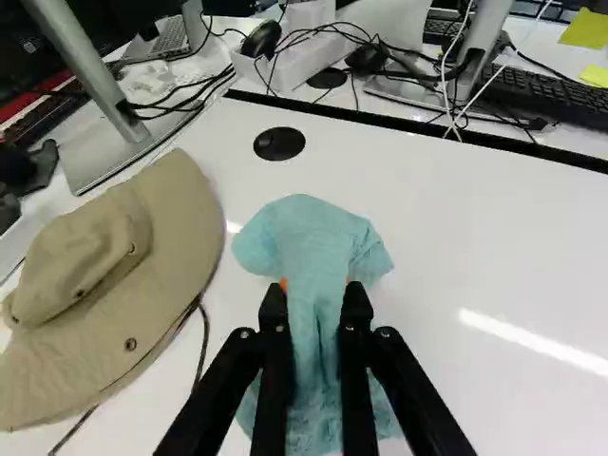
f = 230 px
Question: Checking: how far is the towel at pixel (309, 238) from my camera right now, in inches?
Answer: approx. 5.9 inches

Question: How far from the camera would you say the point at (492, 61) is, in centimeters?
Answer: approx. 42.8 centimeters

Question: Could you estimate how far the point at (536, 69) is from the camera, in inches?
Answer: approx. 17.8 inches

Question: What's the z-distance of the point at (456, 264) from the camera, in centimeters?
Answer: approx. 25.4 centimeters

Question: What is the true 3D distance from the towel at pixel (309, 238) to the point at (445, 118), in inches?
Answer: approx. 14.8 inches

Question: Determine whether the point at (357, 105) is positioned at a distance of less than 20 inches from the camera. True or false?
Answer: true

